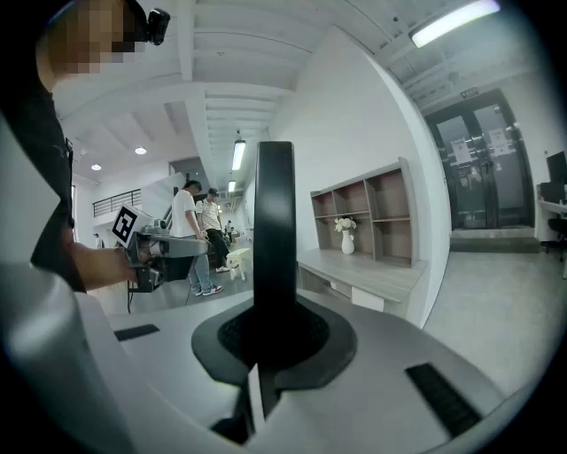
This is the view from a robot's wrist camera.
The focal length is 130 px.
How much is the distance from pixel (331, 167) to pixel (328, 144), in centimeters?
about 22.8 cm
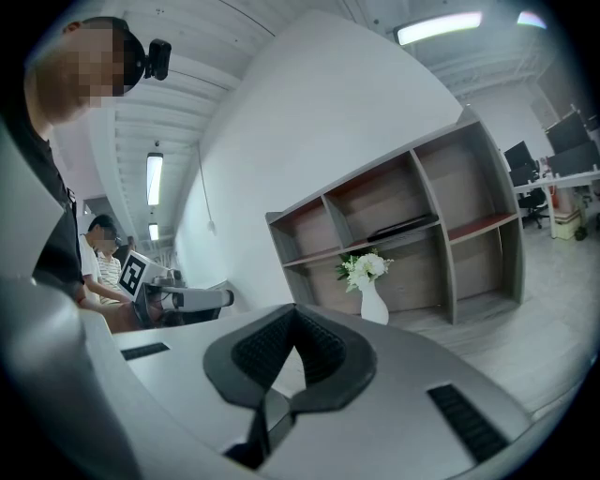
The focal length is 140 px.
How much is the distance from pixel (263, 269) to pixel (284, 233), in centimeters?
about 39.0 cm
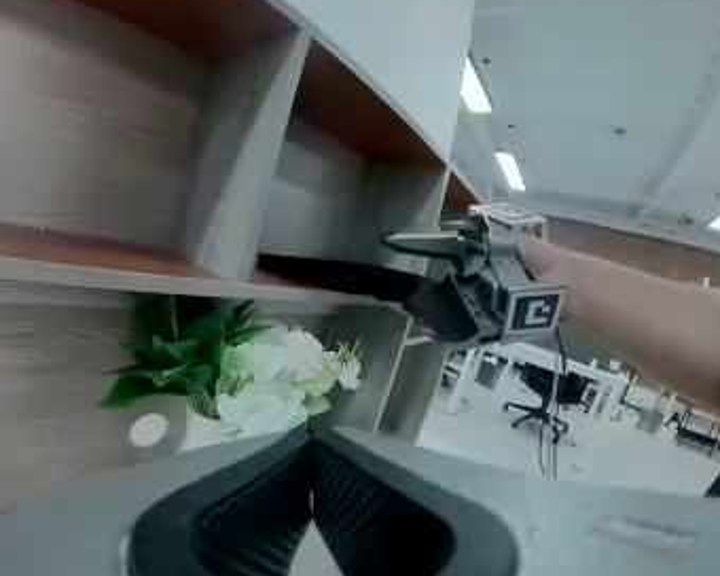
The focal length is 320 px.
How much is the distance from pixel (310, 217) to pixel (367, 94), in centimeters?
about 19.7 cm
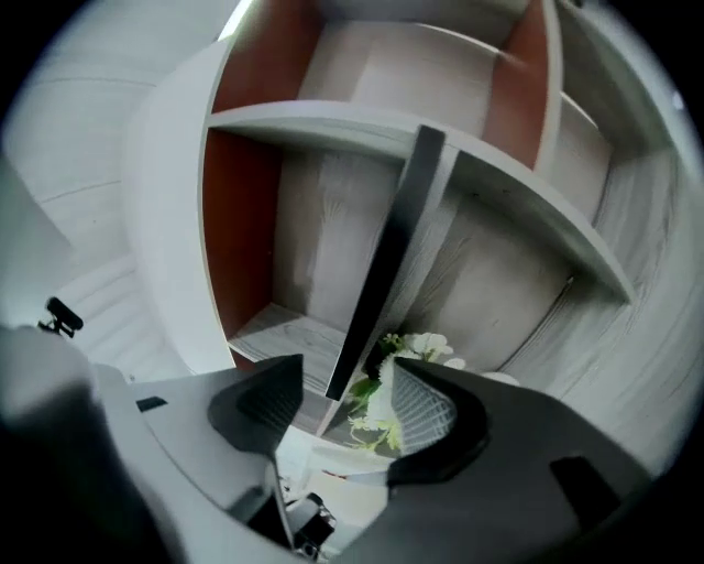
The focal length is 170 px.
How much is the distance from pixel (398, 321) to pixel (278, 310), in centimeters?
about 24.4 cm
